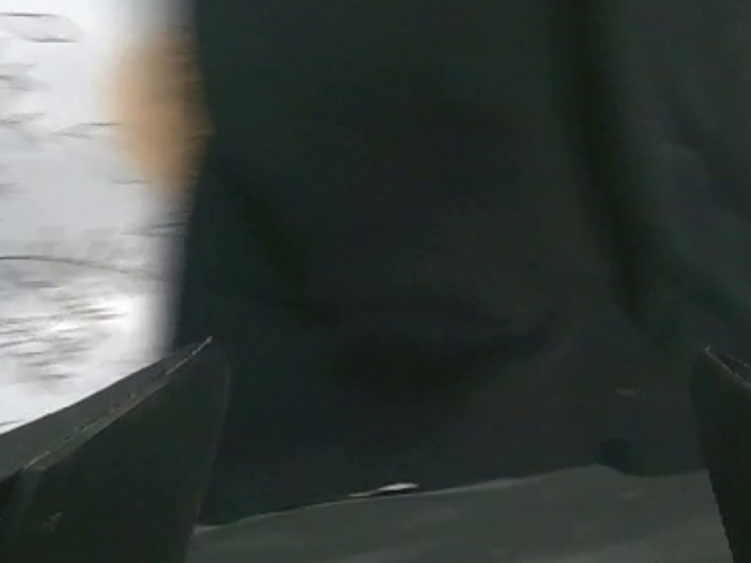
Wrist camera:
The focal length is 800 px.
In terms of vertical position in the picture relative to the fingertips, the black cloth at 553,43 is further up.
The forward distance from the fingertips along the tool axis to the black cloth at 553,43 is 7.4 cm.
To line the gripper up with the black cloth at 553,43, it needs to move 2.2 cm right.
